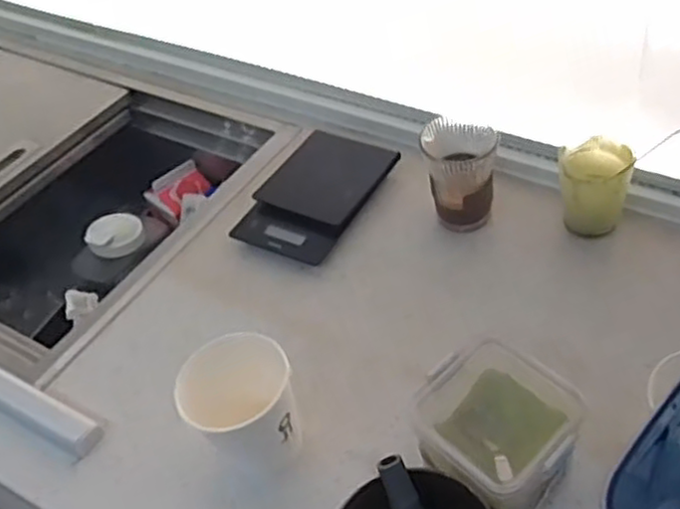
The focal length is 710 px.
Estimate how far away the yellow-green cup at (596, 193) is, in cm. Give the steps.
Opposite edges: (596, 135), (596, 237)
Physical span ≈ 10.9 cm
Apparent span = 237 - 135 = 102 px
Distance = focal length · physical span / apparent span = 710 · 10.9 / 102 = 75.9 cm
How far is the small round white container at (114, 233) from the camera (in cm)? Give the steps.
Opposite edges: (84, 236), (145, 236)
Physical span ≈ 8.0 cm
Apparent span = 145 - 84 = 61 px
Distance = focal length · physical span / apparent span = 710 · 8.0 / 61 = 93.1 cm
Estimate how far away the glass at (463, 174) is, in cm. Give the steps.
Opposite edges: (458, 123), (459, 232)
Physical span ≈ 12.0 cm
Apparent span = √((459 - 458)² + (232 - 123)²) = 109 px
Distance = focal length · physical span / apparent span = 710 · 12.0 / 109 = 78.2 cm
